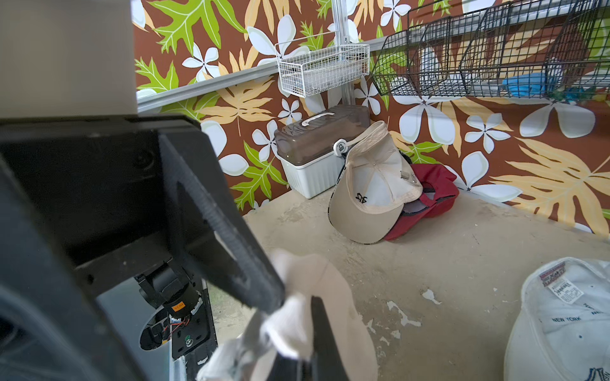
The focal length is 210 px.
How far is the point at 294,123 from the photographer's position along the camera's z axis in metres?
0.78

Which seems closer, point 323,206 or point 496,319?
point 496,319

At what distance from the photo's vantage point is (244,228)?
82 millimetres

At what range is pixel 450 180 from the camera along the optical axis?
19.64 inches

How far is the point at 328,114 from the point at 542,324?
69.4cm

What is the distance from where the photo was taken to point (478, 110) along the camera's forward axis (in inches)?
21.09

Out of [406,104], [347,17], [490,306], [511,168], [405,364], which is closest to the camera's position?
[405,364]

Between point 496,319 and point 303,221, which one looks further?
point 303,221

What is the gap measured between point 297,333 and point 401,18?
30.28 inches

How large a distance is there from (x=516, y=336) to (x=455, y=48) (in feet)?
1.85

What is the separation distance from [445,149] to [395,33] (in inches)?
13.88

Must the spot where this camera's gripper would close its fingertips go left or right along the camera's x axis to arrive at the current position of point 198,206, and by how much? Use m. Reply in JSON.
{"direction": "left", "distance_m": 0.045}

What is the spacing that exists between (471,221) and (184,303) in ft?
2.27

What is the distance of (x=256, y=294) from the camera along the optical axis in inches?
3.25

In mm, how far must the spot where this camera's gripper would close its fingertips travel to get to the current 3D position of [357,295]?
388

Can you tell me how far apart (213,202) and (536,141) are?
676mm

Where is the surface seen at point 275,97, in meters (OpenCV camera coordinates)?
(-0.098, -0.303, 0.751)

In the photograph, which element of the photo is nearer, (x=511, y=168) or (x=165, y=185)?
(x=165, y=185)

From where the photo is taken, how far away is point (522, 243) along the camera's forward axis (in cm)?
44.5

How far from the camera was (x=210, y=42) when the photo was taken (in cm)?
60.0

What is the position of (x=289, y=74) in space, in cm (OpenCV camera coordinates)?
(-4.4, -33.0, 65.3)

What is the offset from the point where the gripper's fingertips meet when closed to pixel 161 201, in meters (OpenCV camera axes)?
(-0.072, -0.045, 0.012)

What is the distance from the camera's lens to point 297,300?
8.4 cm

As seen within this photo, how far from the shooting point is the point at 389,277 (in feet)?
1.48

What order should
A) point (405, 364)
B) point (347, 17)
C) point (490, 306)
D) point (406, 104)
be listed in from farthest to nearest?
point (347, 17)
point (406, 104)
point (490, 306)
point (405, 364)

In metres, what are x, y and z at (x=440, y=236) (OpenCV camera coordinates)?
(0.324, 0.103, 0.506)

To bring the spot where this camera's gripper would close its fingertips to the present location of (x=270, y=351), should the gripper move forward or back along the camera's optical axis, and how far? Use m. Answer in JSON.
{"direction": "back", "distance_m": 0.017}
